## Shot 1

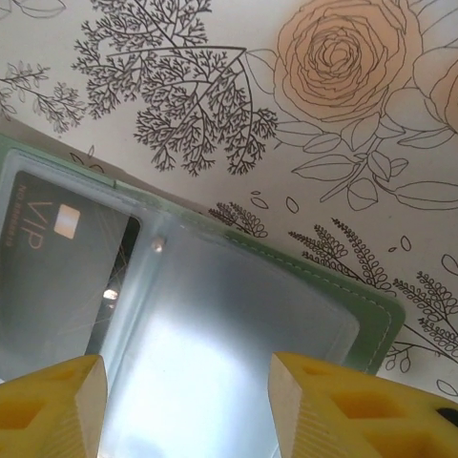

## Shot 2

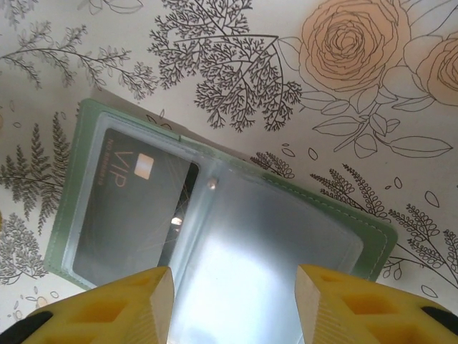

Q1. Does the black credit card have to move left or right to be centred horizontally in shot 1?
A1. right

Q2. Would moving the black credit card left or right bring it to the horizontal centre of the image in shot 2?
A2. right

